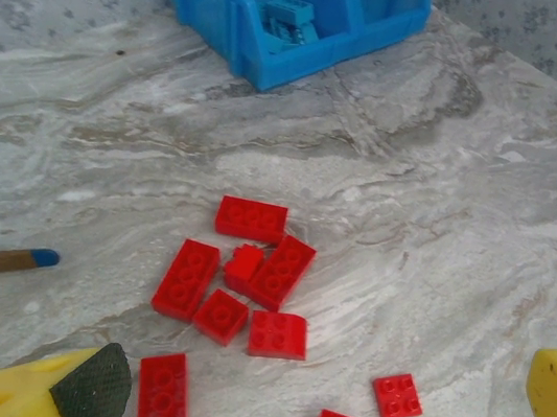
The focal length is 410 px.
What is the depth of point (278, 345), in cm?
31.8
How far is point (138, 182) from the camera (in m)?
0.41
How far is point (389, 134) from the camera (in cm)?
51.4
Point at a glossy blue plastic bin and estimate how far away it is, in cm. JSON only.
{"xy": [370, 7], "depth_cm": 67.3}
